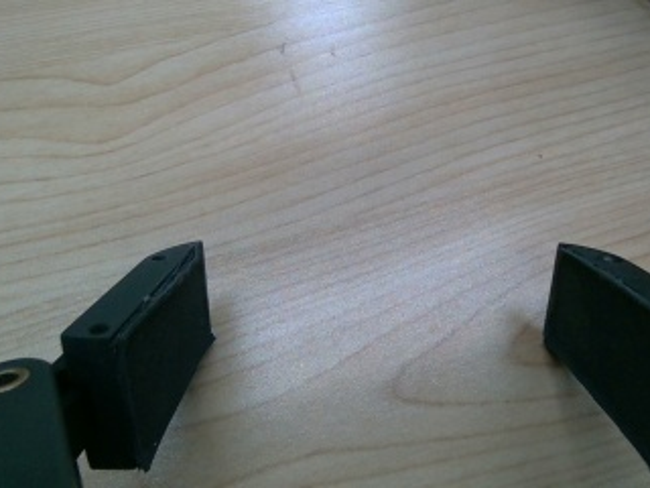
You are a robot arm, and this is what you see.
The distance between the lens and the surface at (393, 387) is 9.8 centimeters.
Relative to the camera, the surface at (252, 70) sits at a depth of 14.5 centimeters.
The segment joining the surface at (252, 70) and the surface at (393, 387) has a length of 10.8 centimeters.
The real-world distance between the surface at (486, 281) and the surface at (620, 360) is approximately 4.4 centimeters.
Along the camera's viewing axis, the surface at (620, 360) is 6.7 centimeters out.
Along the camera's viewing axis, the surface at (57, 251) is 11.6 centimeters out.
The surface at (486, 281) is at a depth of 10.9 centimeters.
